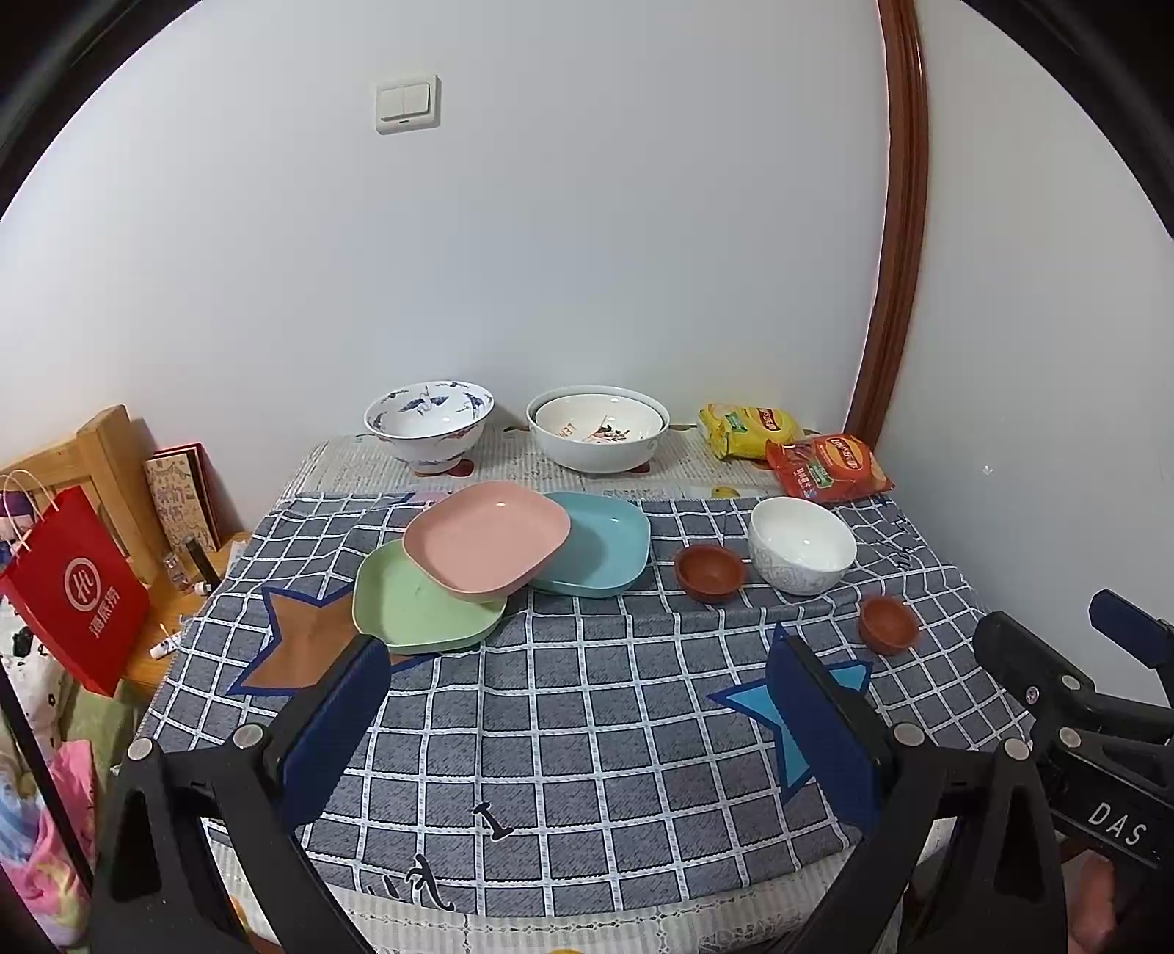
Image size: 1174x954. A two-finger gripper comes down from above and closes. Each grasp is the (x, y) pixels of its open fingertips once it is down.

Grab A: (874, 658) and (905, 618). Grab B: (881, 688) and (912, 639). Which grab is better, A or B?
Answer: A

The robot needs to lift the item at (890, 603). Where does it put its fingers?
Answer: [[851, 607], [914, 656]]

